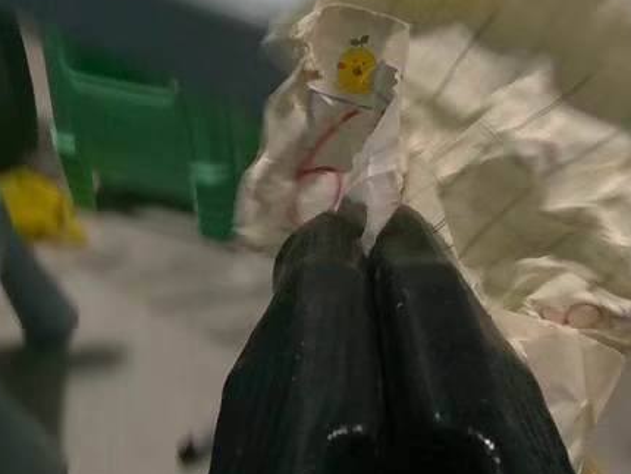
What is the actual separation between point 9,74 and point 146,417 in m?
0.530

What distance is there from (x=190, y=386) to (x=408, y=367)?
0.912 m

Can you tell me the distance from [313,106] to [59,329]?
3.056 feet

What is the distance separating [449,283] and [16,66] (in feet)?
2.996

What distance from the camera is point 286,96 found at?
4.56 inches

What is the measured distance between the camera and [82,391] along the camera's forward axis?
921mm

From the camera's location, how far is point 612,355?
4.27 inches

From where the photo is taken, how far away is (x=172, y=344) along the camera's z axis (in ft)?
3.199

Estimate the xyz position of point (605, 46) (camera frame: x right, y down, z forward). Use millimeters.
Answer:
(58, -38, 117)

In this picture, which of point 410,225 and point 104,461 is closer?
point 410,225

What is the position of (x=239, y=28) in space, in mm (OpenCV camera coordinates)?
(-20, -54, 152)

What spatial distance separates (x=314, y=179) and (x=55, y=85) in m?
0.955

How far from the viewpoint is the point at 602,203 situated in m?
0.114

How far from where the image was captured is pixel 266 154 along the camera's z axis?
117 mm

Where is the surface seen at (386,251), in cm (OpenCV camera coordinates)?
(0.9, 0.2, 7.9)

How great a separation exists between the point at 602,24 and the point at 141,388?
91.0cm

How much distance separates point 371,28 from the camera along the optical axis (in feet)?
0.366

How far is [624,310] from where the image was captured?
0.356 feet

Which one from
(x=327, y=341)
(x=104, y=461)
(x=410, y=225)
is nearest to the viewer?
(x=327, y=341)

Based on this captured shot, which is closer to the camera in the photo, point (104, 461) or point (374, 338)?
point (374, 338)

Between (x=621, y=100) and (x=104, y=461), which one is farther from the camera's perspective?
(x=104, y=461)

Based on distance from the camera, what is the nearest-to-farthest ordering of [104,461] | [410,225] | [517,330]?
1. [410,225]
2. [517,330]
3. [104,461]

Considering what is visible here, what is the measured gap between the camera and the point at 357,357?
2.46 inches
